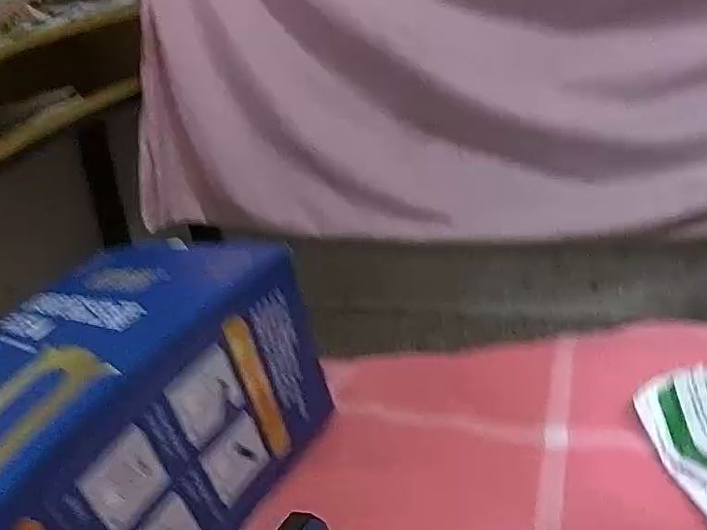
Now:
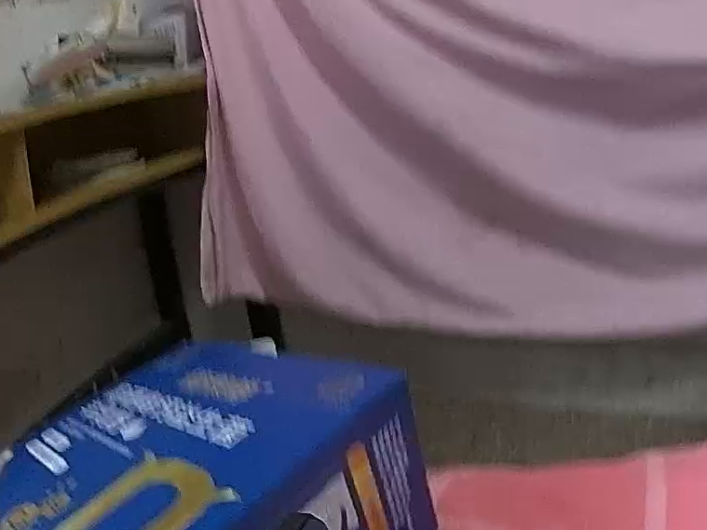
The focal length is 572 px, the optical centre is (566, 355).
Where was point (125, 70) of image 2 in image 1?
[60, 8]
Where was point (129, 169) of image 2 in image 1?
[66, 106]
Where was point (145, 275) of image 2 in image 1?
[92, 212]
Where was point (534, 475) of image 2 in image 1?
[441, 359]
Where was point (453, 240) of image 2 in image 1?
[392, 150]
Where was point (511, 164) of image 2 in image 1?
[450, 71]
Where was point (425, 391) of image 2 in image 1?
[372, 305]
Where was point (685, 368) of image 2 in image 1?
[632, 272]
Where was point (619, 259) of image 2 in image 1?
[561, 162]
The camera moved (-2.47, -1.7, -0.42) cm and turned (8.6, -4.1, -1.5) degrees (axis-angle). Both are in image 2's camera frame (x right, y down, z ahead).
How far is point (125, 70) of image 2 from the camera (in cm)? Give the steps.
Same point in image 1: (60, 8)
Lens distortion: too large to triangulate
Estimated depth ~ 63.6 cm
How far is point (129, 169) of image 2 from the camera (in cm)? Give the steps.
Same point in image 1: (66, 106)
Lens distortion: too large to triangulate
Estimated depth ~ 65.0 cm
